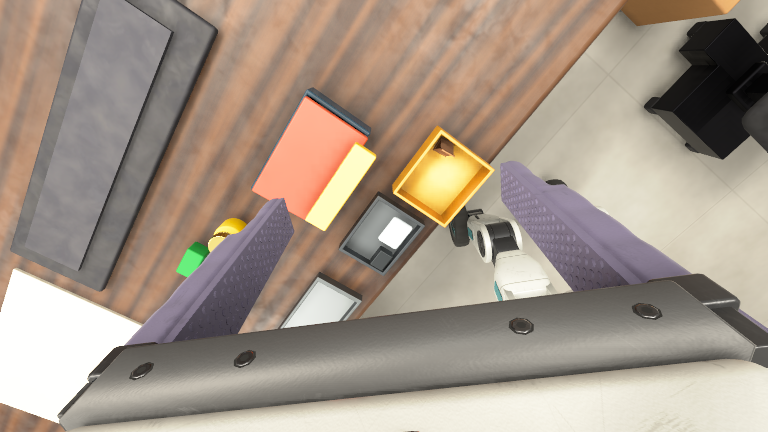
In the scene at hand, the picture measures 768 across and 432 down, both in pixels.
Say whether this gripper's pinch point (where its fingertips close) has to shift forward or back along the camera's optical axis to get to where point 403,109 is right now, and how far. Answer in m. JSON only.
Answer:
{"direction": "forward", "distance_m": 0.382}

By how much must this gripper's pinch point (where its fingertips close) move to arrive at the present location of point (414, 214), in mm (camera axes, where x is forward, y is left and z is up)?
(461, -54, -7)

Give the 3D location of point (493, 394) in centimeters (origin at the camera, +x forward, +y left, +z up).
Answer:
(5.6, -1.8, -2.9)

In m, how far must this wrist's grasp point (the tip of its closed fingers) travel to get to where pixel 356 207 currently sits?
0.461

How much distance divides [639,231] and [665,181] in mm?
240

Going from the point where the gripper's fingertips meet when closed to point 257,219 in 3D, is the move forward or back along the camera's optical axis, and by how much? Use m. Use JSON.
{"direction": "back", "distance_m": 0.028}

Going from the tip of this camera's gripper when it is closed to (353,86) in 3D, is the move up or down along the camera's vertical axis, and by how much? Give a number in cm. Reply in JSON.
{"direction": "up", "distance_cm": 20.7}

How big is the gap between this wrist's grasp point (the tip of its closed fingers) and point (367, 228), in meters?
0.470

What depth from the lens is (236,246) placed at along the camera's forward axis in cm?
15.3

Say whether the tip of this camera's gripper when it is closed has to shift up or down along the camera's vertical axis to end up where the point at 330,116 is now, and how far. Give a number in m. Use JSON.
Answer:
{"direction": "up", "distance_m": 0.144}

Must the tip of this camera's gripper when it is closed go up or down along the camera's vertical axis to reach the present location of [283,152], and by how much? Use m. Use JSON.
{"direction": "up", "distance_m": 0.092}

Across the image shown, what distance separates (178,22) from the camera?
1.702 feet

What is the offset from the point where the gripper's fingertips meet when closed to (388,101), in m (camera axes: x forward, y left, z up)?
(0.377, -0.003, 0.185)

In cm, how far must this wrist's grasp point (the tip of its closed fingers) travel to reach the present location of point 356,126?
37.3

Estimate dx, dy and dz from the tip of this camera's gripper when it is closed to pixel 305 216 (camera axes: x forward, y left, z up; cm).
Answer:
(39.6, 14.3, -1.1)

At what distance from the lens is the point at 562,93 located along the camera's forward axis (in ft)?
4.270

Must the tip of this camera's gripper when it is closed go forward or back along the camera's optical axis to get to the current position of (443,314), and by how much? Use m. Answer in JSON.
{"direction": "back", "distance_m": 0.132}

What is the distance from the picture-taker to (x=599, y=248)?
10.7 centimetres

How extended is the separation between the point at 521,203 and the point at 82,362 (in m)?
1.081

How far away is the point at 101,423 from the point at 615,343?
0.325 feet
